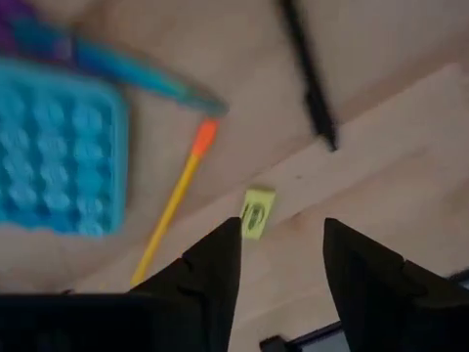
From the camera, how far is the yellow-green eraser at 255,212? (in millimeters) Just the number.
238
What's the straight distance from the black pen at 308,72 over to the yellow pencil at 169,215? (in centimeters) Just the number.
14.0
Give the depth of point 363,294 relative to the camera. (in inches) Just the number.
2.8
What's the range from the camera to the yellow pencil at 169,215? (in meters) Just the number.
0.238
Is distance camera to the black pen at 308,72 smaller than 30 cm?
yes
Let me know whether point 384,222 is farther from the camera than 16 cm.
yes
